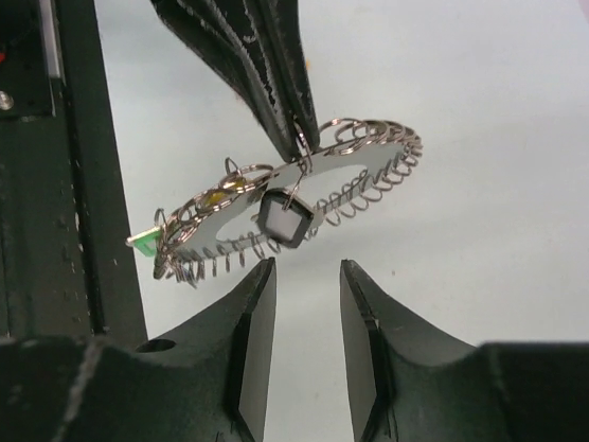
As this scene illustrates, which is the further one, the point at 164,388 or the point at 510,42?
the point at 510,42

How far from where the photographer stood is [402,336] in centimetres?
7.9

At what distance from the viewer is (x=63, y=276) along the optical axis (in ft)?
1.192

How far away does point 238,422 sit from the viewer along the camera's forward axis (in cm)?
7.5

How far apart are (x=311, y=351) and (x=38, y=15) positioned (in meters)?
0.426

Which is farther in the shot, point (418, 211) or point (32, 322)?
point (418, 211)

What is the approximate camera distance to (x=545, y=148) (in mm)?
527

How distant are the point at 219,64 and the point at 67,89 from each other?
34.1 centimetres

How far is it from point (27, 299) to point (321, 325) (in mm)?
257

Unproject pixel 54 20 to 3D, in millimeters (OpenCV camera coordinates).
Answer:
(-246, -206, 431)

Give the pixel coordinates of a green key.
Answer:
(143, 242)

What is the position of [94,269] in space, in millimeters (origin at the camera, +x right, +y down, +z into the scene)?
(-179, 44, 376)

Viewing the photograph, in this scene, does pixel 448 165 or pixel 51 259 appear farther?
pixel 448 165

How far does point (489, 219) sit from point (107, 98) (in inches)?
17.37

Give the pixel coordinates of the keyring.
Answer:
(361, 161)

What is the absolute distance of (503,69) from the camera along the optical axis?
0.551 m

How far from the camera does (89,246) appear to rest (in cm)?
38.1

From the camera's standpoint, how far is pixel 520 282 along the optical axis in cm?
46.4

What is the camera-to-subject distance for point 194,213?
163mm
